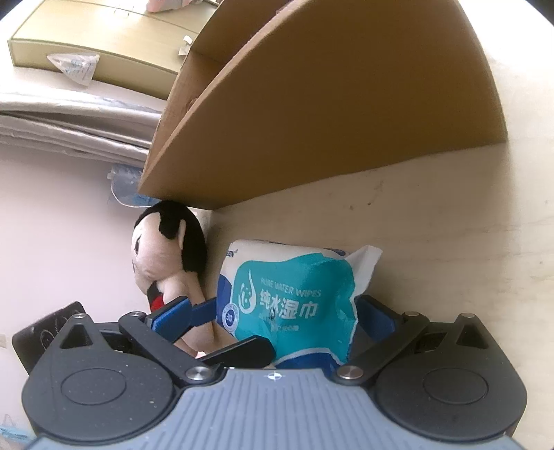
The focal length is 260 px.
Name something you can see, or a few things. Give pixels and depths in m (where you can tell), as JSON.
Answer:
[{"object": "plush doll", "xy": [163, 256], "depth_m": 0.300}, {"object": "wet wipes pack", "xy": [291, 301]}]

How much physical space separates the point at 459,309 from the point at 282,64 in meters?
0.135

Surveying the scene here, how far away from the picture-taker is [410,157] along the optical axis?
0.135 m

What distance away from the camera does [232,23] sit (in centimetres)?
26.3

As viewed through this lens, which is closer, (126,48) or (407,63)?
(407,63)

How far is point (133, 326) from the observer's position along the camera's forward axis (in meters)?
0.074

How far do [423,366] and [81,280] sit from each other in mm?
1420

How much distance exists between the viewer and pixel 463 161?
0.109m

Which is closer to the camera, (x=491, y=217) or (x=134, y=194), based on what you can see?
(x=491, y=217)

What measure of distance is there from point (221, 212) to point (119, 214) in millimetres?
1067

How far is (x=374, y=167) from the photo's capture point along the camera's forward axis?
157 millimetres

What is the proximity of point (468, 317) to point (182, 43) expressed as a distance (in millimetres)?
1442

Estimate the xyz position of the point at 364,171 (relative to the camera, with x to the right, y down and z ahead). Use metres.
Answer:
(0.060, -0.044, 0.166)

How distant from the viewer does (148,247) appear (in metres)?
0.293

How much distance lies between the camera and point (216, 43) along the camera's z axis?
30.7cm

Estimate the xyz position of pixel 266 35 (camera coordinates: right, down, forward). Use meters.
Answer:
(-0.003, -0.067, 0.067)

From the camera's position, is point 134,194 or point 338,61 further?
point 134,194

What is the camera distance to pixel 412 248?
130 mm
